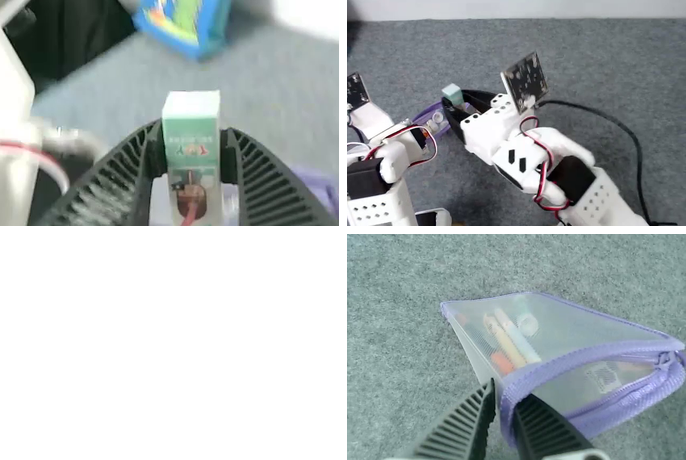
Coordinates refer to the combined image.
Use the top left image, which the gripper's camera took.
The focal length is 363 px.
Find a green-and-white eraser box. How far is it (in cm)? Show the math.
Location: (190, 142)
Edge pixels: (168, 175), (220, 174)
Size in pixels = √((220 − 168)² + (175 − 174)²) = 52 px
Actual size ≈ 1.7 cm
Depth = focal length × actual size ÷ size in pixels = 363 × 1.7 ÷ 52 = 11.9 cm
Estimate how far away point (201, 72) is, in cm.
57.8
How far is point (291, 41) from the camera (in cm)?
59.1
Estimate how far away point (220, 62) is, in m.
0.588
